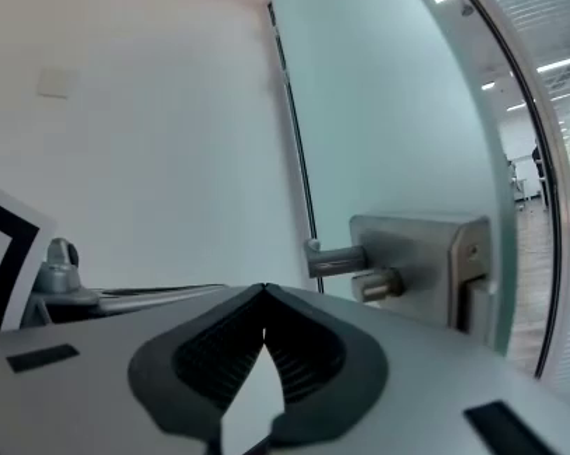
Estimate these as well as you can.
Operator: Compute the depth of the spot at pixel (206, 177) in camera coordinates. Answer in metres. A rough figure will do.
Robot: It's about 0.63 m away.
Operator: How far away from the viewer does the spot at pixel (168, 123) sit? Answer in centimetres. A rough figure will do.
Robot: Estimated at 52 cm.
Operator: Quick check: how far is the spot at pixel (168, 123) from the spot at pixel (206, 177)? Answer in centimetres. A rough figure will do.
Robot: It comes to 21 cm.
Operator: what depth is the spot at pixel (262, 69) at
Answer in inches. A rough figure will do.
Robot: Roughly 33 in from the viewpoint.
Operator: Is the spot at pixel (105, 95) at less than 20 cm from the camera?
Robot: no
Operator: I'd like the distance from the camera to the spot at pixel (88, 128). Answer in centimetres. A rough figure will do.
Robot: About 36 cm.
